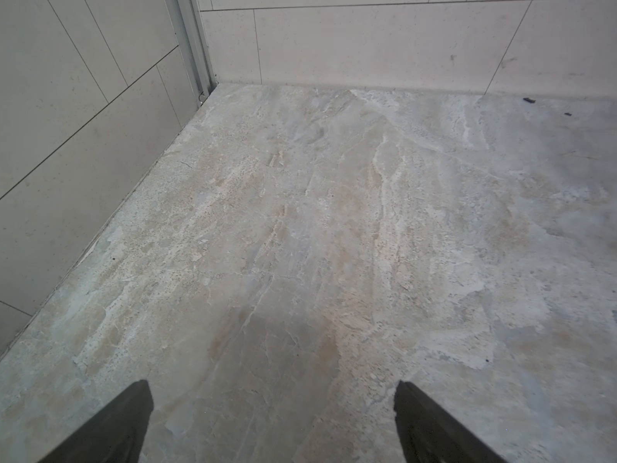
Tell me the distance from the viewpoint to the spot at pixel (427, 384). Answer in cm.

About 15.5 cm.

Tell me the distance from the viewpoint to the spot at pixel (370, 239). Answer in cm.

About 21.2 cm.

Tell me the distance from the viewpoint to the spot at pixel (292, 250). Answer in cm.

About 20.5 cm.

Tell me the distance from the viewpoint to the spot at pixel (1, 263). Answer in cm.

About 19.0 cm.

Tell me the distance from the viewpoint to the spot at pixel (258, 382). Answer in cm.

About 15.3 cm.

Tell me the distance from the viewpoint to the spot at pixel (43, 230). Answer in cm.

About 21.8 cm.

